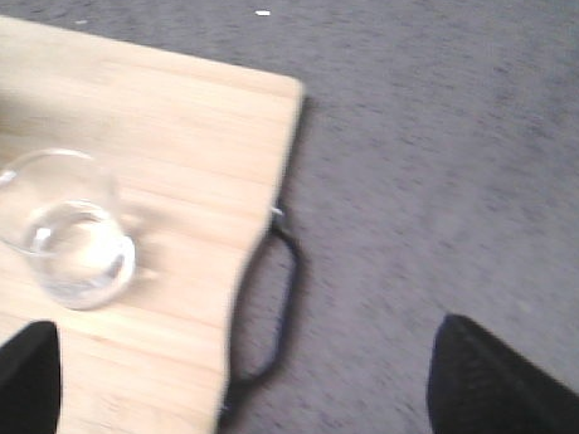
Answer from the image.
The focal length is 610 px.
Input: Depth estimate for point column 570, row 47, please. In millimeters, please. Number only.
Output: 409
Input: i need the depth for point column 230, row 115
In millimeters, please. Number only.
Output: 337
Input: is point column 204, row 88 closer than 500 mm to the camera
True or false?
Output: true
Input: For point column 567, row 108 and point column 515, row 242, whose distance to the camera is larger?
Output: point column 567, row 108
Input: Tell me the distance from the viewpoint to point column 539, row 141. In millimeters, please. Number only.
Output: 366
Input: how far away is point column 468, row 181 from the camera in this shot
In millimeters, please. Number only.
Output: 348
